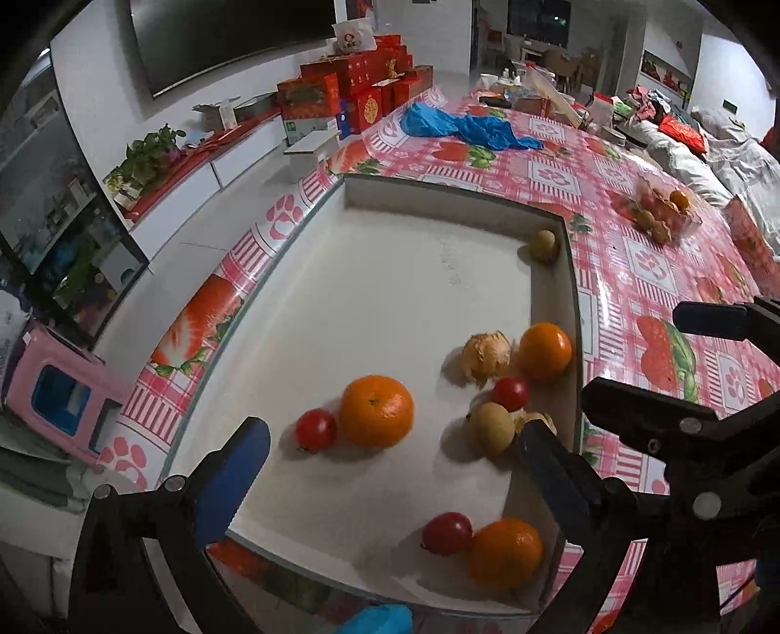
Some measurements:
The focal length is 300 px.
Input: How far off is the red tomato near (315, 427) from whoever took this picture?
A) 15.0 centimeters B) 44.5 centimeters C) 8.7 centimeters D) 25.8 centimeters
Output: A
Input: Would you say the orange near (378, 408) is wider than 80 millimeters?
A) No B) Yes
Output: A
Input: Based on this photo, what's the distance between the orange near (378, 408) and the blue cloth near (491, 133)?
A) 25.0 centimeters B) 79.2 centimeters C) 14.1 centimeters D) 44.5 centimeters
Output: D
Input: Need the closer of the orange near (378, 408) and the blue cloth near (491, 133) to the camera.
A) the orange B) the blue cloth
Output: A
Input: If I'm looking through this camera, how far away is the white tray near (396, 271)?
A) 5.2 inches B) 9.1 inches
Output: B
